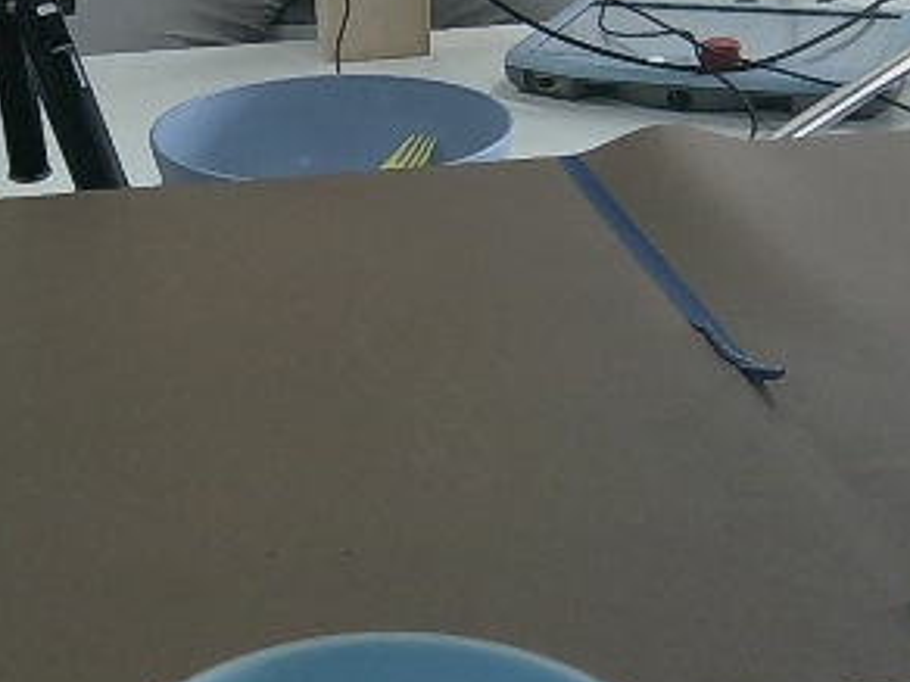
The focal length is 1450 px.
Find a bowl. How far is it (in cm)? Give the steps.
Pixel: (306, 126)
Edge pixels: (151, 140), (504, 108)
Size in the image = √((504 - 151)² + (140 - 108)²) = 354 px
Real size ≈ 19.6 cm
Distance = focal length × real size / size in the image = 1450 × 19.6 / 354 = 80.3 cm
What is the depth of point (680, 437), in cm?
45.0
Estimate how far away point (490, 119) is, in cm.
80.1
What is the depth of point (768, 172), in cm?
65.9
